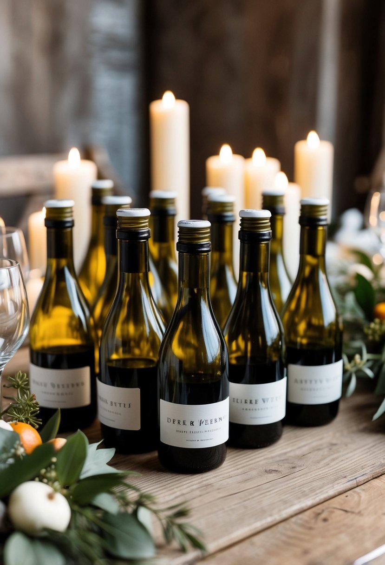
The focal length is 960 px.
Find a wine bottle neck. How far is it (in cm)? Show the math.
Position in the image: (60, 245)
Edges: (55, 227), (68, 266)
Span in pixels = √((68 − 55)² + (266 − 227)²) = 41 px
True span ≈ 4.9 cm
Distance = focal length × true span / span in pixels = 960 × 4.9 / 41 = 114.7 cm
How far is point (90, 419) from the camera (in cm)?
122.0
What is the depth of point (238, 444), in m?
1.161
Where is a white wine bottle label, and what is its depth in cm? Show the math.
Position in the image: (194, 424)
Edges: (160, 425), (228, 423)
Span in pixels = √((228 − 160)² + (425 − 423)²) = 68 px
True span ≈ 7.6 cm
Distance = focal length × true span / span in pixels = 960 × 7.6 / 68 = 107.3 cm
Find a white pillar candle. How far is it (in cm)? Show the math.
Position in the image: (171, 150)
Edges: (166, 91), (175, 225)
Span in pixels = √((175 − 166)² + (225 − 91)²) = 134 px
True span ≈ 19.3 cm
Distance = focal length × true span / span in pixels = 960 × 19.3 / 134 = 138.3 cm
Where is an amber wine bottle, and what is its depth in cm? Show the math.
Position in the image: (193, 365)
Edges: (192, 472), (193, 220)
Span in pixels = √((193 − 192)² + (472 − 220)²) = 252 px
True span ≈ 28.5 cm
Distance = focal length × true span / span in pixels = 960 × 28.5 / 252 = 108.6 cm
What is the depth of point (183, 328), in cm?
109.7
